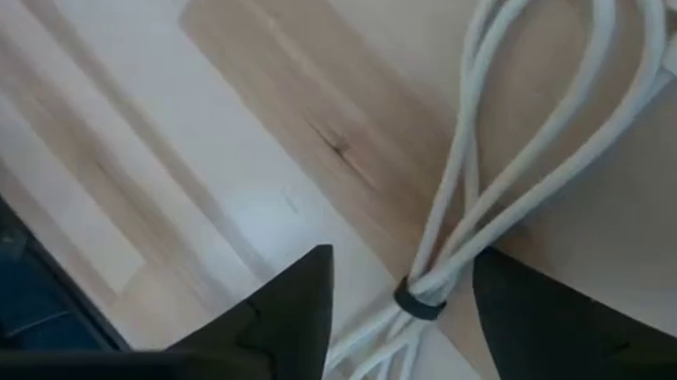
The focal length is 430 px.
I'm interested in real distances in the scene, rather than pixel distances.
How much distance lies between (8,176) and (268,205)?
0.166 meters

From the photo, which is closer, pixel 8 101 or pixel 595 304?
pixel 595 304

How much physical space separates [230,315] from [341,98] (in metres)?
0.063

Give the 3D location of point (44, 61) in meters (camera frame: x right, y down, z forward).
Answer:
(-0.112, -0.049, 0.174)

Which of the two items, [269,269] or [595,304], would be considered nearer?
[595,304]

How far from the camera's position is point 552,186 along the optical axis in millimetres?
89

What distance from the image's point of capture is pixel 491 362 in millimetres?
121

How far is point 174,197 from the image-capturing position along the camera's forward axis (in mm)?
166

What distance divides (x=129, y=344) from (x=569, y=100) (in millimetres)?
238

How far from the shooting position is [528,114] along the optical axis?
90 millimetres

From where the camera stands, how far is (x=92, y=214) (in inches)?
7.94

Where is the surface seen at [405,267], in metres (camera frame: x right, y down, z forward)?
(0.019, 0.022, 0.124)

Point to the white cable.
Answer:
(510,148)

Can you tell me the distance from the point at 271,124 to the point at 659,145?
0.095 m

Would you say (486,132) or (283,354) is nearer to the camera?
(283,354)

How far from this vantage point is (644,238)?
0.291ft

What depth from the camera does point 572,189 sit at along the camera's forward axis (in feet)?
0.302

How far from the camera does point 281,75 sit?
4.74 inches
